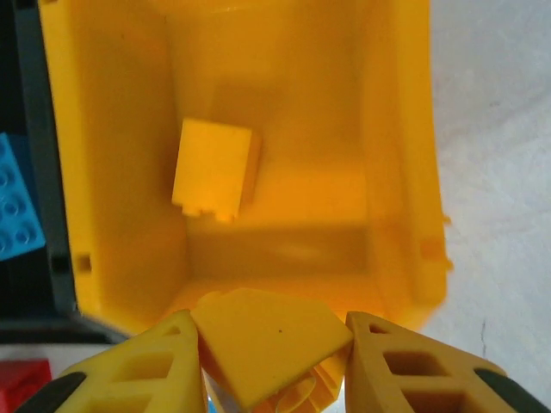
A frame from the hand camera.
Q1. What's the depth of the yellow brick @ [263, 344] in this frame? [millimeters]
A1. 72

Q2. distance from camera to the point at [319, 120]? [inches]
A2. 6.7

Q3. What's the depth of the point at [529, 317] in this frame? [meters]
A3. 0.171

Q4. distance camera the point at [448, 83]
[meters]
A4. 0.165

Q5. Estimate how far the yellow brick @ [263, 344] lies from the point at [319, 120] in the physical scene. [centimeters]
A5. 12.6

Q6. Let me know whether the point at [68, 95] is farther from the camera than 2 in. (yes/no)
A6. Yes

